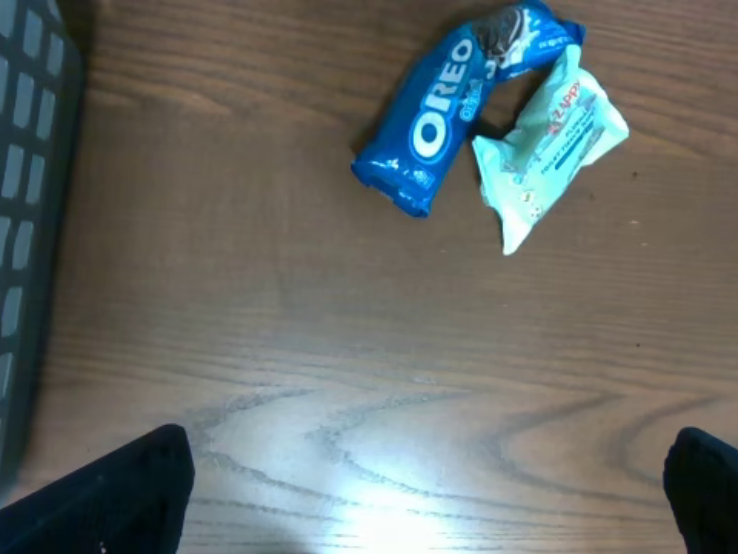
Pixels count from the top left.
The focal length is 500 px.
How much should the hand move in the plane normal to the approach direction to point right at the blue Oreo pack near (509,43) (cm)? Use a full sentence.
To line the gripper up with the blue Oreo pack near (509,43) in its own frame, it should move 5.3 cm right and 6.7 cm up.
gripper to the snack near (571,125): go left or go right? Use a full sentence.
Relative to my fingers, the snack near (571,125) is on my right.
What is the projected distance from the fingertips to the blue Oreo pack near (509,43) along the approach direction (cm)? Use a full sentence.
Along where the gripper points, the separation between its tips and the blue Oreo pack near (509,43) is 28.0 cm.
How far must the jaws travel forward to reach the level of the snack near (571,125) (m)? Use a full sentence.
The gripper's remaining advance to be level with the snack near (571,125) is 0.260 m.
